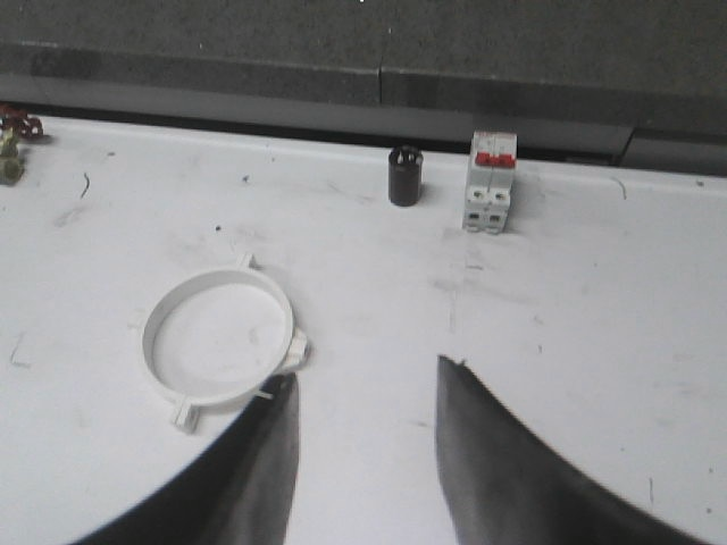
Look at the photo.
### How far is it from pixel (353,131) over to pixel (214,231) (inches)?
6.8 inches

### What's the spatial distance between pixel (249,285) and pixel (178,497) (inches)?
16.0 inches

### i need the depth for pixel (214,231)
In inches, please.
20.0 inches

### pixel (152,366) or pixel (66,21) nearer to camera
pixel (152,366)

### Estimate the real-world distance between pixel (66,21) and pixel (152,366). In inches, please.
13.9 inches

